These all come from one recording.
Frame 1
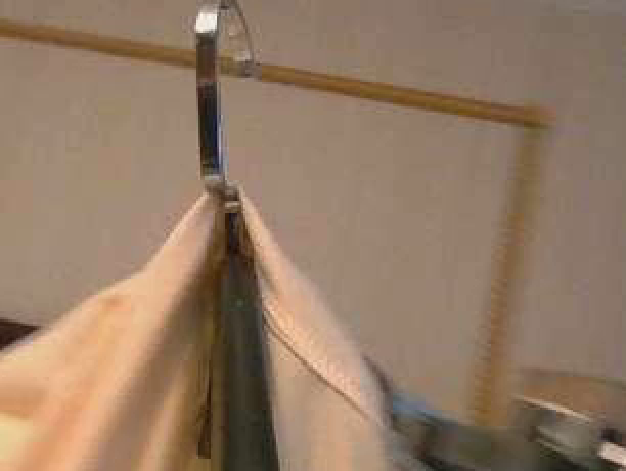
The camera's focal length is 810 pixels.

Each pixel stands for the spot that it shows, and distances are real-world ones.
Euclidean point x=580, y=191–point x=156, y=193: 1.1 meters.
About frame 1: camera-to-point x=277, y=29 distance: 2.3 meters.
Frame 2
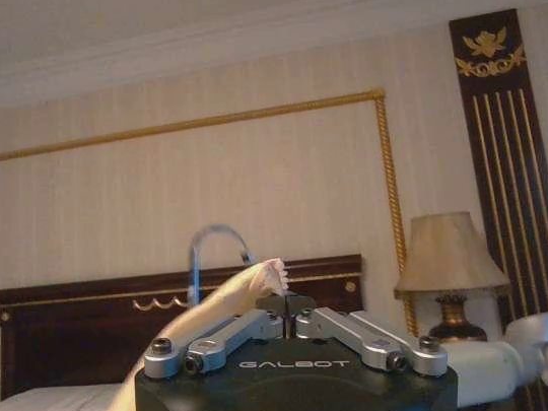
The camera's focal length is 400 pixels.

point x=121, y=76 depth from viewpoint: 2.3 meters.
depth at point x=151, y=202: 2.1 meters.
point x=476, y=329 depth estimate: 1.6 meters.
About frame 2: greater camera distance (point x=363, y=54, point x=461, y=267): Point x=363, y=54.
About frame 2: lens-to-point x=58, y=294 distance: 2.1 meters.
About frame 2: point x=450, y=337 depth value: 1.6 meters.
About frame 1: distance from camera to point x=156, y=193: 2.1 meters.
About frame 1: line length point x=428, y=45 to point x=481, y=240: 0.5 meters.
